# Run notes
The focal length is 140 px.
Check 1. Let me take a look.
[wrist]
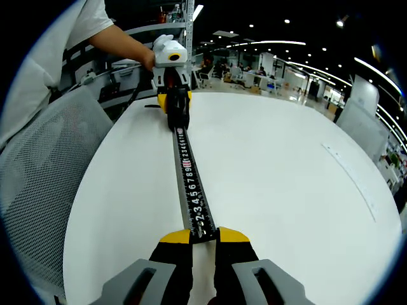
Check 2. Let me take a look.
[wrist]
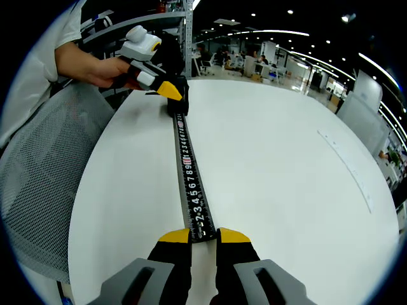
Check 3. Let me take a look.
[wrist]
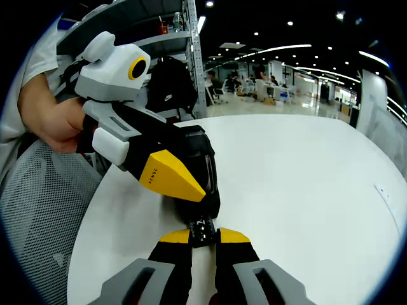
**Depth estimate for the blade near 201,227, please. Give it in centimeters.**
approximately 11.4 cm

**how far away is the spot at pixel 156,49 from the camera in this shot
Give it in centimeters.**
approximately 71.8 cm

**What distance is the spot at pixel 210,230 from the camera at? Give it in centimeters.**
approximately 11.0 cm

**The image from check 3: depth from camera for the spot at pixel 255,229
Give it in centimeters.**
approximately 12.7 cm

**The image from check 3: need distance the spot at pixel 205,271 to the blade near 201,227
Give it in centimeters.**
approximately 4.6 cm

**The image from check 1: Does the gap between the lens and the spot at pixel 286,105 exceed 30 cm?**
yes

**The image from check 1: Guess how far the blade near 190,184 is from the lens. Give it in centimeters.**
approximately 15.7 cm

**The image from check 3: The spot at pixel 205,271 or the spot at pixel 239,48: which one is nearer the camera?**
the spot at pixel 205,271

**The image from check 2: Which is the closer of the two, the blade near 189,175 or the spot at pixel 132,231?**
the spot at pixel 132,231

